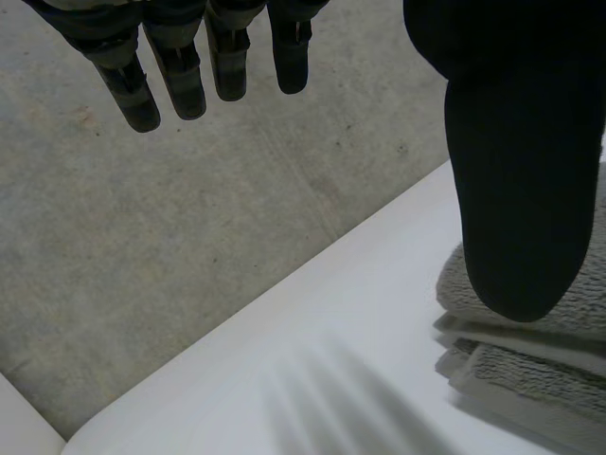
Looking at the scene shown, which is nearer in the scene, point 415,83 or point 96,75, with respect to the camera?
point 96,75

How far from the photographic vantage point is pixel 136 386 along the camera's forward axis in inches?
24.42

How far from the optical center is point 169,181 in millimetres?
625

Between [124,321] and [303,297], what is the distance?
12.22 inches

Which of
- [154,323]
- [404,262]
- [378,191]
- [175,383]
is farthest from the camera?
[378,191]

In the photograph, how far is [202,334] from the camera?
657mm

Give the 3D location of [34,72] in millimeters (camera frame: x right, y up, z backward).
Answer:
(-409, 240, -560)

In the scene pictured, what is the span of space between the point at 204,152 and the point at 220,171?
0.133 ft

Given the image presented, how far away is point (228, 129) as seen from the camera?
64.8 centimetres

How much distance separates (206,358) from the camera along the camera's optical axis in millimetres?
559

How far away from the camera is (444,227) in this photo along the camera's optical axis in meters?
0.496

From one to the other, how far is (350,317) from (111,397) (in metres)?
0.461

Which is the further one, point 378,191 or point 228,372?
point 378,191

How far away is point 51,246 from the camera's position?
22.91 inches

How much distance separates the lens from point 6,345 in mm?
574

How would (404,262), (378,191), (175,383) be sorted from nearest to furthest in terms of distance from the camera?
(404,262) < (175,383) < (378,191)

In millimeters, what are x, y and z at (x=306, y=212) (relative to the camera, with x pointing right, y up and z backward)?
(4, 33, -699)

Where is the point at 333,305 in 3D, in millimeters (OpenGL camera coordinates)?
(38, -97, -479)

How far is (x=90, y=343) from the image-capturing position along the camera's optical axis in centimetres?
60.8

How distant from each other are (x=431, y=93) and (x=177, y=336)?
0.679 meters

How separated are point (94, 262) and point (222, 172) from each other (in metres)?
0.256

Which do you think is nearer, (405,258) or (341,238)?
(405,258)

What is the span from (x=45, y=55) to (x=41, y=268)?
1.077 feet
